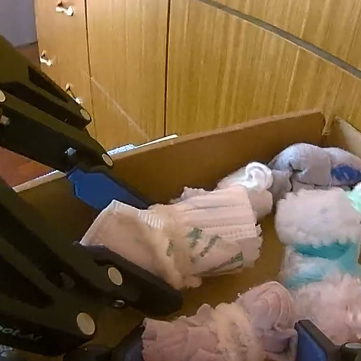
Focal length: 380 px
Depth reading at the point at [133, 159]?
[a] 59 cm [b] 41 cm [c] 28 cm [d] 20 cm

d

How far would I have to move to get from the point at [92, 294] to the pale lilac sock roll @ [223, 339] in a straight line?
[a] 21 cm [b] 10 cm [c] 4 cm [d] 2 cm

c

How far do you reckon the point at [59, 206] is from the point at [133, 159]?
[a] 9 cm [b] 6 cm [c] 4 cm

c

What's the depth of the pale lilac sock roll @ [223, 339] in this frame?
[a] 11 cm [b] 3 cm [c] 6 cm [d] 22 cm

a

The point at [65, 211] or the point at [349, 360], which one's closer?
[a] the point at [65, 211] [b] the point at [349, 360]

b

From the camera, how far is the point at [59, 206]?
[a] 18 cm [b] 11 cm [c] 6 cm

a

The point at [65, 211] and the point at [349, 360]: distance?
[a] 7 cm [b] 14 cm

b

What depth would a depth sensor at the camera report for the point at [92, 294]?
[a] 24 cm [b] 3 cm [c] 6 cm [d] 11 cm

d

